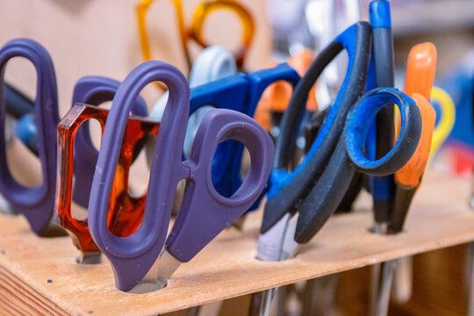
(1) So how far away from us is the surface at (232, 145) in this picture? In mm, please.
Solution: Maybe 407 mm.
(2) I'd like the distance from the camera to the scissor handle loop located at (328, 131). In mm, please.
Solution: That's 375 mm.
(3) For this image, determine the depth of the orange plastic grip located at (119, 193). In mm, please.
Solution: Looks like 370 mm.
